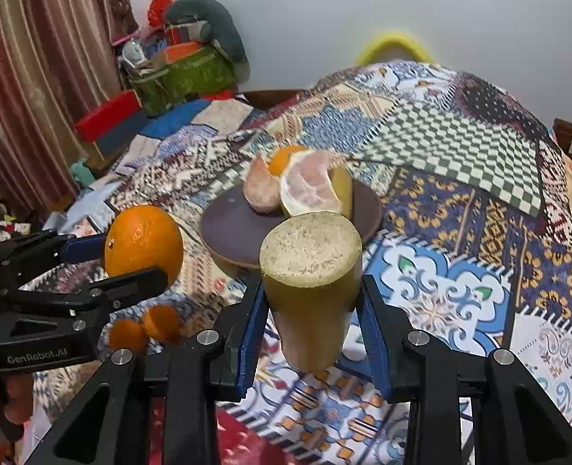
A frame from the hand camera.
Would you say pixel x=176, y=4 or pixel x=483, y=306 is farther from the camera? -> pixel x=176, y=4
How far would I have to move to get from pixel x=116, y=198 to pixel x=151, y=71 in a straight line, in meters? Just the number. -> 1.321
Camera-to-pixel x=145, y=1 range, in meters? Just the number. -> 1.413
